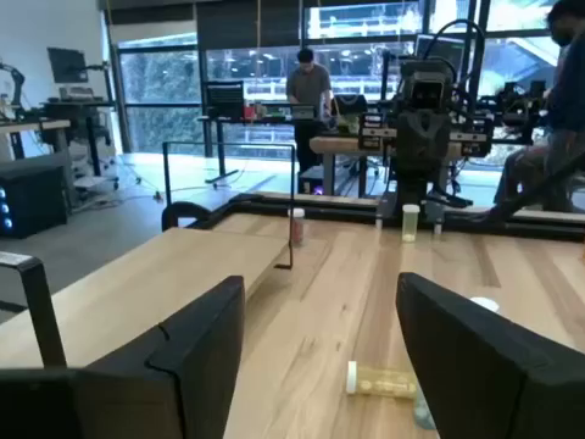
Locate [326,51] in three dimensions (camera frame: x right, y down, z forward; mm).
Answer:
(369, -1862, 4398)

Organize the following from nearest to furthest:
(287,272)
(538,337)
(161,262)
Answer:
(538,337) → (161,262) → (287,272)

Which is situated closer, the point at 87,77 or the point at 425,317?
the point at 425,317

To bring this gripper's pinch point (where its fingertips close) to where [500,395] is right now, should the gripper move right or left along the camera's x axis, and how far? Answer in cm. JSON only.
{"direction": "right", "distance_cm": 2.6}

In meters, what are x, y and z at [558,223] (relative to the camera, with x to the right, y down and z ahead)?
(0.481, 0.008, 0.717)

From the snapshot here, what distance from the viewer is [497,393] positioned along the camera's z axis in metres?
0.064

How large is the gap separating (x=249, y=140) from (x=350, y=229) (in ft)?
12.911

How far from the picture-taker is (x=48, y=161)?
3308 millimetres

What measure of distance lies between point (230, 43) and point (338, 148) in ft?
10.358

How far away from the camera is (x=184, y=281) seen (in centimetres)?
45.1

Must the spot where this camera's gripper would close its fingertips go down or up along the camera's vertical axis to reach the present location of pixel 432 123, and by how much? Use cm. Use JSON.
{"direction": "up", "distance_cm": 15.5}

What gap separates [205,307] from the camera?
82mm

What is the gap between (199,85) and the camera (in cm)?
477.9

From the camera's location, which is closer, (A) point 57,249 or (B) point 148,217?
(A) point 57,249

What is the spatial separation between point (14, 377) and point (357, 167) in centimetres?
340.2

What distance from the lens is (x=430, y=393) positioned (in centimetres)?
8.7

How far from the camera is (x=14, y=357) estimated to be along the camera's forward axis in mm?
320

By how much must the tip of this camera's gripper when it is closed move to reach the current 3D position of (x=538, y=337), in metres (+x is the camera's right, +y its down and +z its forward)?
(0.035, 0.000, -0.041)

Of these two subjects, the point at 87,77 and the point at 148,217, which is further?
the point at 87,77

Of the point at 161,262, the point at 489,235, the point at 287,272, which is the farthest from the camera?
the point at 489,235

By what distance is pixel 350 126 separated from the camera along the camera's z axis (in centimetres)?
218.7

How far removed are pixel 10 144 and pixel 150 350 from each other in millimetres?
4034

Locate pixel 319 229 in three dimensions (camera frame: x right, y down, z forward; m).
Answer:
(0.051, 0.019, 0.743)

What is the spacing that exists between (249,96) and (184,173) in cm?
115.4

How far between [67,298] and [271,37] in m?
4.560

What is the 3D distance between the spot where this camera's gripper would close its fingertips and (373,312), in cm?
37.7

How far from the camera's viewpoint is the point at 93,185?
386.5 cm
